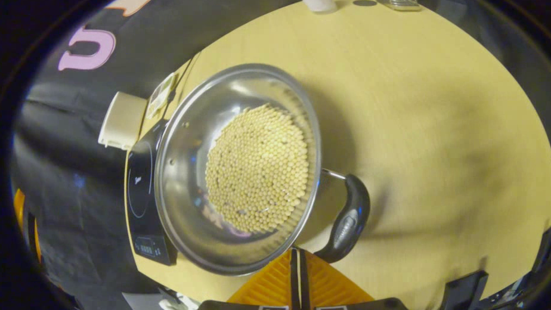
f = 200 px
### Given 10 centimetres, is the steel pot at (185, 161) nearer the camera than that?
no

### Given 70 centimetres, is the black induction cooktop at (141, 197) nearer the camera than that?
yes

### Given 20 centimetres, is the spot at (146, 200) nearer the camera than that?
no

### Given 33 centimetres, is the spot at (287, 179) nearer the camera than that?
yes

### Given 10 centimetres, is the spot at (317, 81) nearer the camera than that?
no

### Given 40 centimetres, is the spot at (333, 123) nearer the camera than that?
yes

